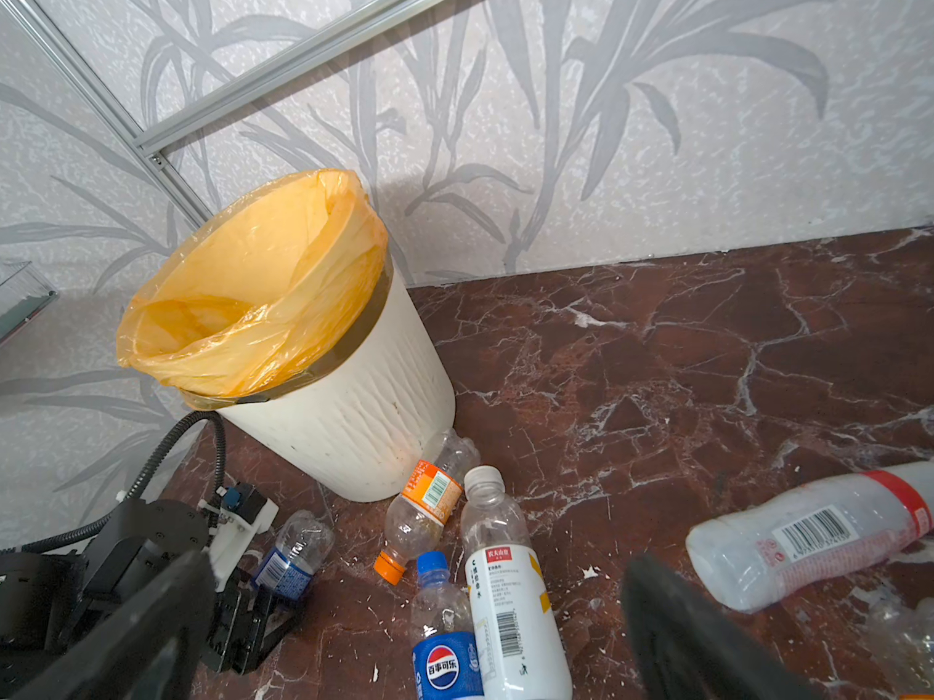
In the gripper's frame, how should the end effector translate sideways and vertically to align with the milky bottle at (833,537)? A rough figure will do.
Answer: Move 0.28 m to the right and 0.15 m down.
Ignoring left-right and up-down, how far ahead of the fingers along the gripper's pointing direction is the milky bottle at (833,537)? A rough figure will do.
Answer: About 0.13 m along the axis.
